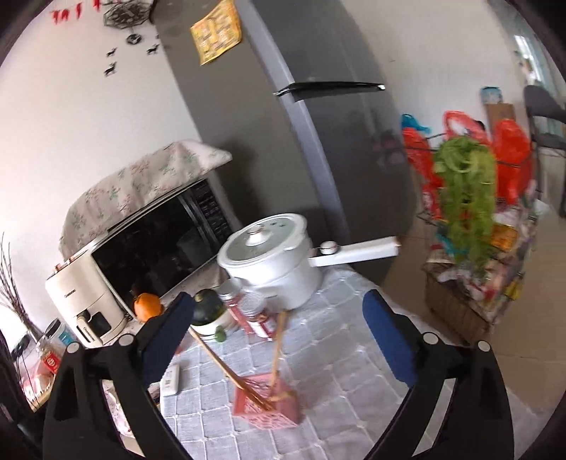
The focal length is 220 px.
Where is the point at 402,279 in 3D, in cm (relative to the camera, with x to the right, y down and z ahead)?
(51.2, 19.0, 79.0)

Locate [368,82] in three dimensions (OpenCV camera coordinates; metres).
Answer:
(0.387, -0.660, 0.719)

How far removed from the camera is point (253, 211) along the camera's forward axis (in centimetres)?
90.2

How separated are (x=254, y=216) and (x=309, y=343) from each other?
0.62 meters

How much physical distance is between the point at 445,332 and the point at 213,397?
686 mm

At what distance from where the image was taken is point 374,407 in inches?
9.13

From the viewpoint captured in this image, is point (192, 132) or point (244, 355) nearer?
point (244, 355)

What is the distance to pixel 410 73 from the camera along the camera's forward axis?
4.937ft

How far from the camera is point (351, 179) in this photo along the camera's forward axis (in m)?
0.62

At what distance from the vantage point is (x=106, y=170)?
661mm

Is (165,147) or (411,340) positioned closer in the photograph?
(411,340)

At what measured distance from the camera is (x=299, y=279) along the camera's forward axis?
1.580ft

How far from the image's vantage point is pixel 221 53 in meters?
0.50

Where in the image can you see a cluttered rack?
(474, 247)

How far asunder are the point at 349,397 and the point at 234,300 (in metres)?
0.30

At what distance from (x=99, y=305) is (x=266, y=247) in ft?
1.88

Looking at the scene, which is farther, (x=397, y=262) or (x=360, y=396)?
(x=397, y=262)

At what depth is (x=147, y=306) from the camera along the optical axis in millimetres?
444
